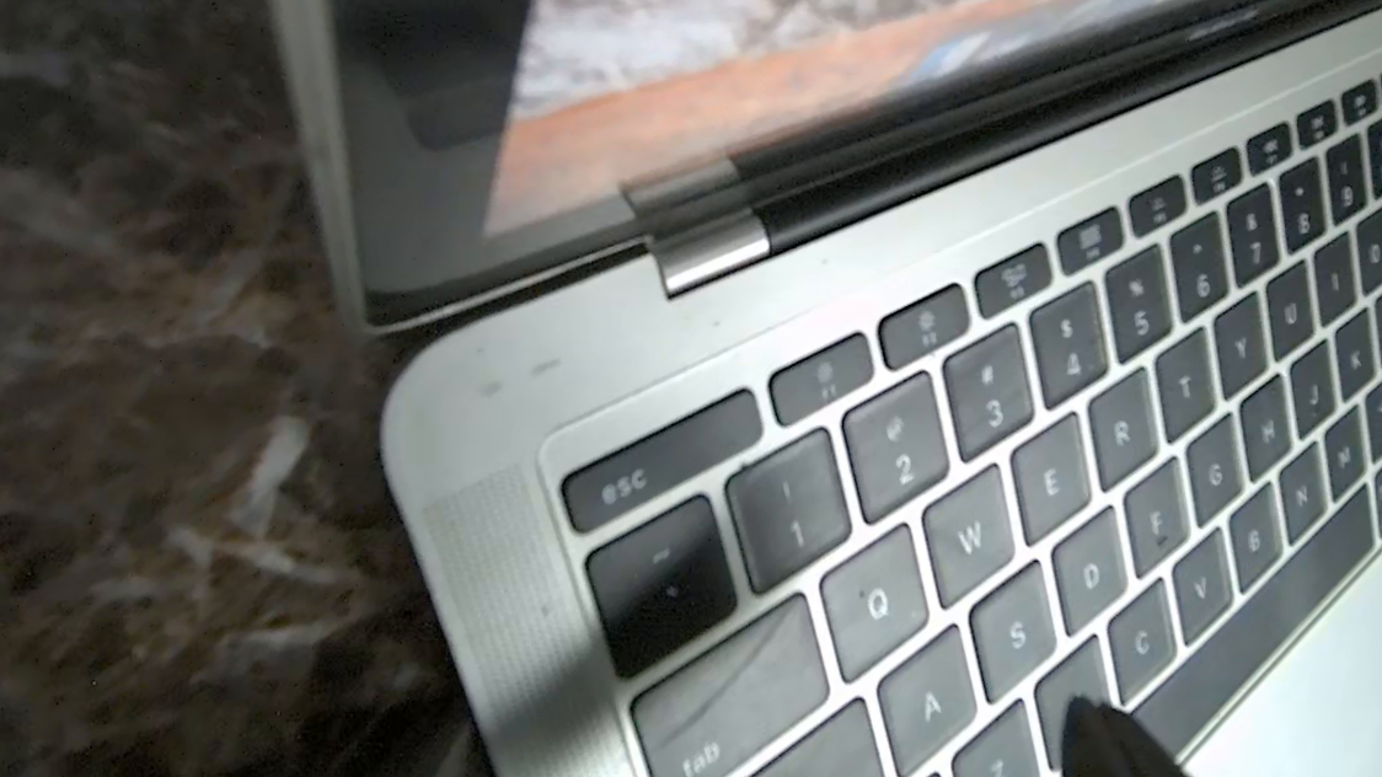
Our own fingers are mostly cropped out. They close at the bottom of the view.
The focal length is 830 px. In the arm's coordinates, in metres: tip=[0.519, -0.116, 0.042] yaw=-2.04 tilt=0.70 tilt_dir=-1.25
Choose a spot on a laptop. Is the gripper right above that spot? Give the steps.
Laptop: at (923, 146)
Going straight down, the gripper lands at: (721, 691)
Gap right in the picture ≈ 0.035 m
Gap up in the picture ≈ 0.070 m
Picture right, in the arm's axes = (cos(yaw), sin(yaw)) = (cos(-2.04), sin(-2.04)) = (-0.452, -0.892)
Picture up, in the arm's axes = (-sin(yaw), cos(yaw)) = (0.892, -0.452)
Move = gap right × picture right + gap up × picture up = 0.035 × (-0.452, -0.892) + 0.070 × (0.892, -0.452) = (0.047, -0.063) m
Target = tip + move = (0.519, -0.116) + (0.047, -0.063) = (0.566, -0.179) m
Distance to move = √(0.047² + (-0.063)²) = 0.079 m
Lined up (within 0.02 m)? 0.079 ≥ 0.02, so no
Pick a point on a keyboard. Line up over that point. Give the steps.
Keyboard: at (1071, 485)
Going straight down, the gripper lands at: (721, 691)
Gap right in the picture ≈ 0.067 m
Gap up in the picture ≈ 0.017 m
Picture right, in the arm's axes = (cos(yaw), sin(yaw)) = (cos(-2.04), sin(-2.04)) = (-0.452, -0.892)
Picture up, in the arm's axes = (-sin(yaw), cos(yaw)) = (0.892, -0.452)
Move = gap right × picture right + gap up × picture up = 0.067 × (-0.452, -0.892) + 0.017 × (0.892, -0.452) = (-0.015, -0.067) m
Target = tip + move = (0.519, -0.116) + (-0.015, -0.067) = (0.504, -0.183) m
Distance to move = √((-0.015)² + (-0.067)²) = 0.069 m
Lined up to begin with (within 0.02 m)? 0.069 ≥ 0.02, so no
